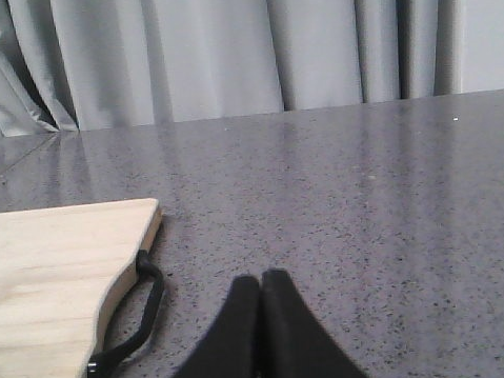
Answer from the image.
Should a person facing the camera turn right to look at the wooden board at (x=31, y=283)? Yes.
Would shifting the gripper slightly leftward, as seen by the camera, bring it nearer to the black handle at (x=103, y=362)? Yes.
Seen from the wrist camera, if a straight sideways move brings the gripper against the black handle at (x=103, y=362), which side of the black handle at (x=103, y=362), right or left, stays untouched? Left.
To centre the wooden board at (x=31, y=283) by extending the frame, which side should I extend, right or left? Left.
